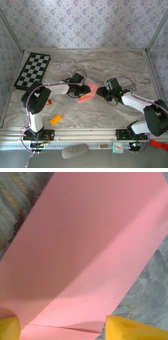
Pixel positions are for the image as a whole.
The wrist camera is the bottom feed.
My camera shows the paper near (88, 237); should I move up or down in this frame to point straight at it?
up
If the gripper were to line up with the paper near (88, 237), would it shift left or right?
right
